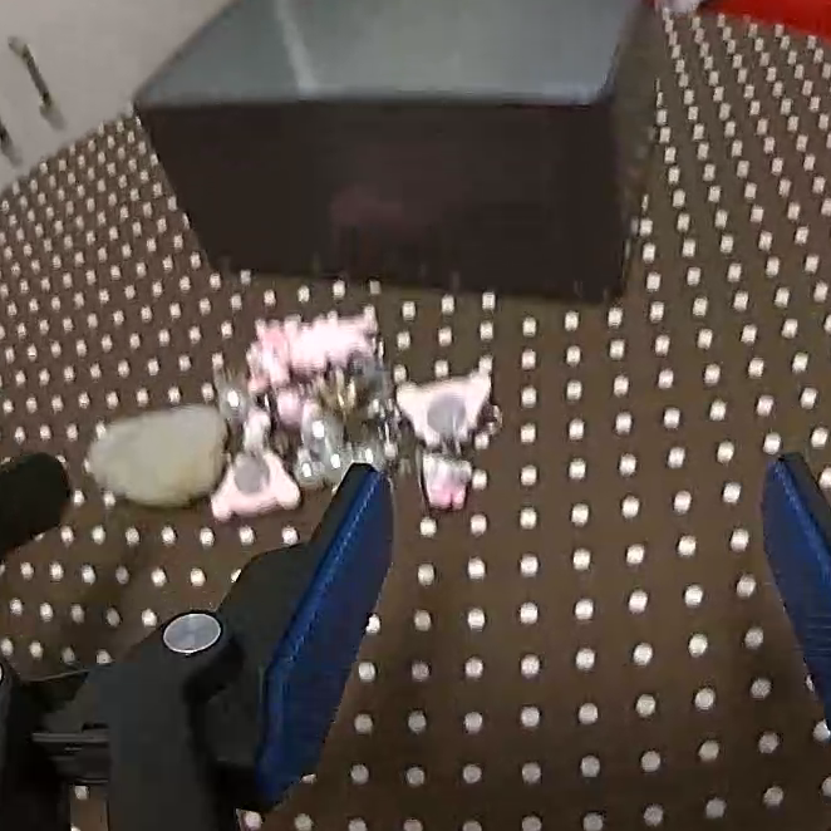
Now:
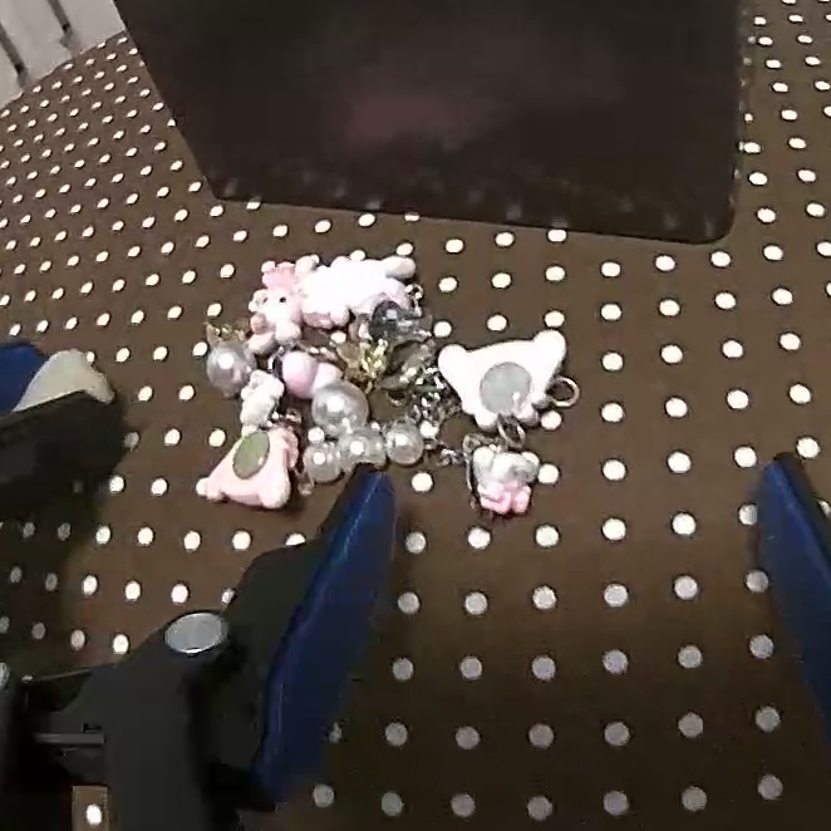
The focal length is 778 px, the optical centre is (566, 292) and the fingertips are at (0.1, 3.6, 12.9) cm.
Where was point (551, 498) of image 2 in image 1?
[481, 495]
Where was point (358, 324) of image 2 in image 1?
[335, 370]
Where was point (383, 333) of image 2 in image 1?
[354, 376]
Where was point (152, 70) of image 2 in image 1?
[164, 168]
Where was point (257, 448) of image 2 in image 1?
[254, 470]
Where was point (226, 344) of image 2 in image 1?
[232, 386]
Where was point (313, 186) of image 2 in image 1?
[298, 261]
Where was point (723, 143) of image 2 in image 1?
[614, 232]
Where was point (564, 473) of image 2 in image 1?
[491, 479]
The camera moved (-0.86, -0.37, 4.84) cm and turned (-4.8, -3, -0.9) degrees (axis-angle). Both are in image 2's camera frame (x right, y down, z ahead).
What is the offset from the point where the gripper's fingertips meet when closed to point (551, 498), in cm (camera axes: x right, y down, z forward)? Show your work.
In image 1: (481, 495)
Lens distortion: small
Without the rotation = (481, 495) rotated by (4.8, 3, 0.9) degrees = (521, 425)
Shift in y = 425 − 498 = -73 px
Pixels from centre = 425 − 292 = 133 px
Depth = (focal length × move down − pixels from centre × move ahead) ÷ shift = (778 × (-0.37) − 133 × 4.84) ÷ (-73) = (-287.86 − 643.72) ÷ (-73) = -931.58 ÷ (-73) = 12.8 cm
Right of the camera = (x − centre x) × depth ÷ focal length = (551 − 566) × 12.8 ÷ 778 = -0.2 cm
Down from the camera = (y − centre y) × depth ÷ focal length = (498 − 292) × 12.8 ÷ 778 = 3.4 cm
From the fingertips = (right, down, depth) − fingertips = (-0.2, 3.4, 12.8) − (0.1, 3.6, 12.9) = (-0.3, -0.2, -0.1) cm
Is that point where the fingertips would close? yes
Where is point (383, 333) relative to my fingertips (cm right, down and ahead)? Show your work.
In image 1: (354, 376)
Lens distortion: too large to triangulate
Depth ≈ 15.5 cm
Right of the camera = (x − centre x) × depth ÷ focal length = (383 − 566) × 15.5 ÷ 778 = -3.6 cm
Down from the camera = (y − centre y) × depth ÷ focal length = (333 − 292) × 15.5 ÷ 778 = 0.8 cm
From the fingertips = (right, down, depth) − fingertips = (-3.6, 0.8, 15.5) − (0.1, 3.6, 12.9) = (-3.7, -2.8, 2.6) cm
Is that point where the fingertips would close? no
